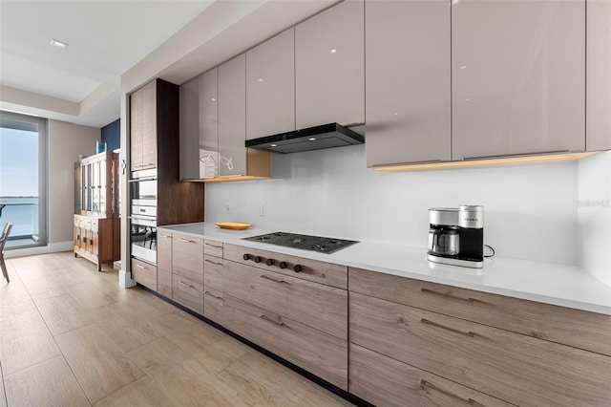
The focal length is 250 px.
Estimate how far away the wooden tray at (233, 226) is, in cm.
260.5
